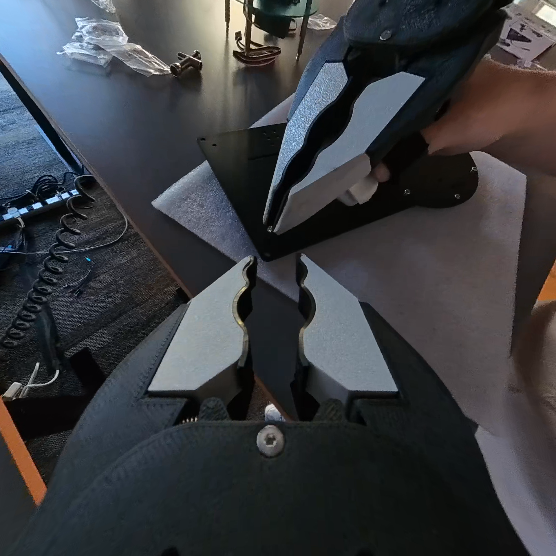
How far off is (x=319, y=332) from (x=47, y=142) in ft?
7.020

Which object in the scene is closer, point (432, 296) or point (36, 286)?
point (432, 296)

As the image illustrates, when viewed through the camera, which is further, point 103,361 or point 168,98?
point 103,361

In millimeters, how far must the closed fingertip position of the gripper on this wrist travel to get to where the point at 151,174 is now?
124

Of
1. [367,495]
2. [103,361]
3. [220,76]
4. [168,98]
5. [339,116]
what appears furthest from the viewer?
[103,361]

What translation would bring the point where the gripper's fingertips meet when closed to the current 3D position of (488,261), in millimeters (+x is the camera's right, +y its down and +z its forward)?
(191, -1, 57)

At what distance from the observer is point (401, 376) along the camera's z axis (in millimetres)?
67

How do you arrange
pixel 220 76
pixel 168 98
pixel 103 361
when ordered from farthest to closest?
pixel 103 361
pixel 220 76
pixel 168 98

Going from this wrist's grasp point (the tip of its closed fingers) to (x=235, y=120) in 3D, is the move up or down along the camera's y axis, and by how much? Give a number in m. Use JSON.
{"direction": "up", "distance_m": 0.142}

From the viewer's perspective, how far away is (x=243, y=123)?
231mm

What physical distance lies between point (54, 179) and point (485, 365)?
1.915 metres

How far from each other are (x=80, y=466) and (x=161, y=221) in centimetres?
15.0

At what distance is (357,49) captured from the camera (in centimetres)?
13.2

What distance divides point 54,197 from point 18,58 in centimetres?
142.8

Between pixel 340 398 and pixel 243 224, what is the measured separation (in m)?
0.134

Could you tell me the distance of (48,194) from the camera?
1.269m

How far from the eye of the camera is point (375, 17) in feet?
0.411

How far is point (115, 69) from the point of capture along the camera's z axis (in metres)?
0.228

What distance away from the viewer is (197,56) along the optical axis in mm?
253

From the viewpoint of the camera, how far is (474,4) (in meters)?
0.100

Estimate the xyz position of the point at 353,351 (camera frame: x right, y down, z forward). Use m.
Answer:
(0.024, 0.023, 0.074)

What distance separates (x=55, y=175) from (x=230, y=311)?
1880mm

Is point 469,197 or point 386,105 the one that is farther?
point 469,197

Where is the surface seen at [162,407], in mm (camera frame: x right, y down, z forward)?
(-30, 33, 60)

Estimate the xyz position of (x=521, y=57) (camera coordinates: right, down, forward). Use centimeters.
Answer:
(50.0, -45.4, 48.0)

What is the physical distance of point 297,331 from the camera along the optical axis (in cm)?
15.4

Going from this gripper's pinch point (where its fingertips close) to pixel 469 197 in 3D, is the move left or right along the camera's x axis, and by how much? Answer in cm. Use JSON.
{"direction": "right", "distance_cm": 18.7}
